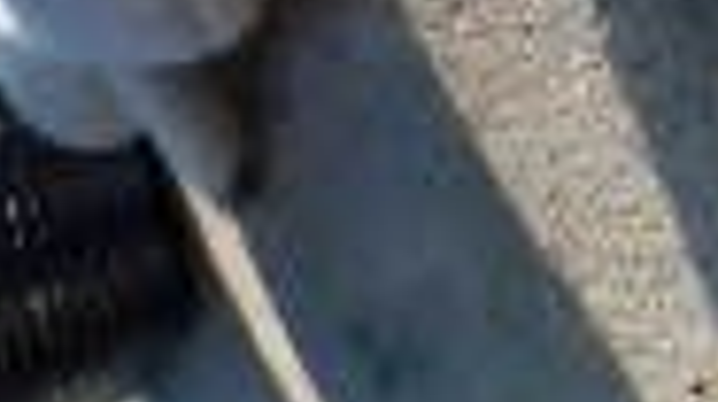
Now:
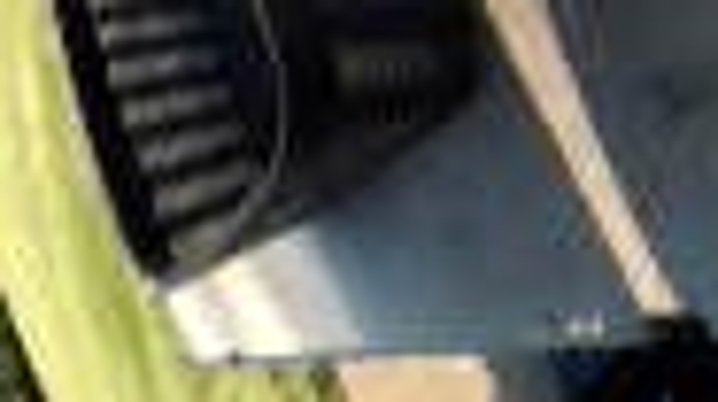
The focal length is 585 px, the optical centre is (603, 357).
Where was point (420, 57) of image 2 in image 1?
[78, 297]
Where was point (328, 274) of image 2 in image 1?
out of view
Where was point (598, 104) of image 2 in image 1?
[308, 346]
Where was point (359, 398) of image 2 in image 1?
out of view
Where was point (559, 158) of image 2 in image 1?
out of view
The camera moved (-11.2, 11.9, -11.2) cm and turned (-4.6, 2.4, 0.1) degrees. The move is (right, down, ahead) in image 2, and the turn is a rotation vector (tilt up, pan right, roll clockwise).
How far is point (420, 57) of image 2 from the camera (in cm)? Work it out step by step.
Match in image 1: (78, 297)
Lens distortion: too large to triangulate
Depth ≈ 27.6 cm
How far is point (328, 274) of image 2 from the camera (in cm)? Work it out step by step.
Match in image 1: out of view, so can't triangulate
Depth ≈ 50.0 cm
